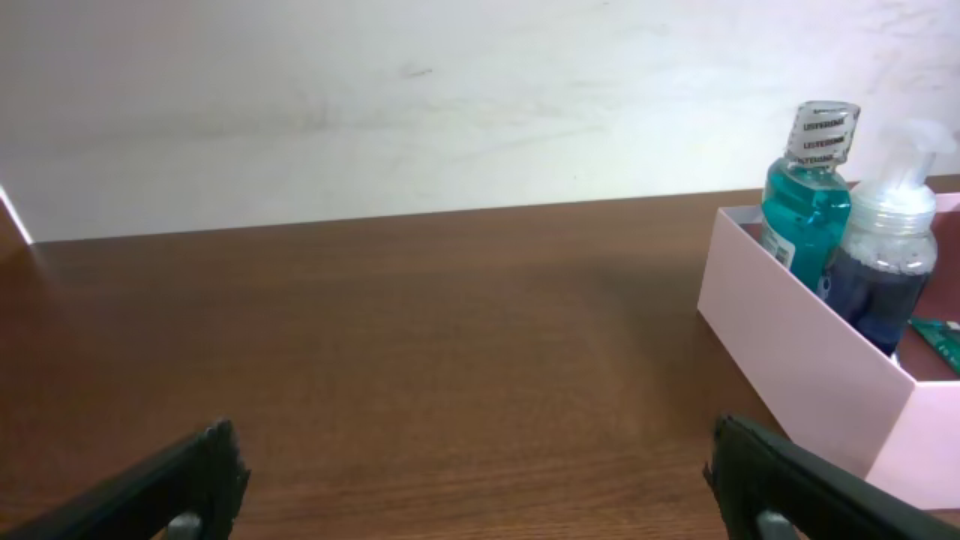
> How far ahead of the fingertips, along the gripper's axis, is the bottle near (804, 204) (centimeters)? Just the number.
21.3
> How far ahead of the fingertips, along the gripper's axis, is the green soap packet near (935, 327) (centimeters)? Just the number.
23.8
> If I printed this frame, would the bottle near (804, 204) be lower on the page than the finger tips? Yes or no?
no
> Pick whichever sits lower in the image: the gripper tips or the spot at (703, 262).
the gripper tips
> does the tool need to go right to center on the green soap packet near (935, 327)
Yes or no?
yes
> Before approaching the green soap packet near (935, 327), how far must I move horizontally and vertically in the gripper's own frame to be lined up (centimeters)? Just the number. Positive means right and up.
(34.2, -12.6)
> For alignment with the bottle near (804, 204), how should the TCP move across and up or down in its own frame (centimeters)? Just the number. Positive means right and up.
(19.7, -2.1)
